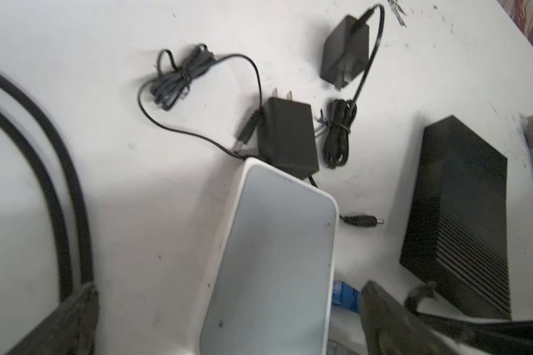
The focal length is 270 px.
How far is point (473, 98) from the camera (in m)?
0.323
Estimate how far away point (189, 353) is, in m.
0.140
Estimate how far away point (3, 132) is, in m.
0.153
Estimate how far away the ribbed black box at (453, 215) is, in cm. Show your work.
Actual span ~ 14.7 cm
Opposite edges: (451, 115), (455, 306)
Span in pixels = sqrt((455 - 451)**2 + (306 - 115)**2) = 191 px
Distance from the camera = focal length * actual span / span in pixels = 270 * 14.7 / 191 = 20.8 cm
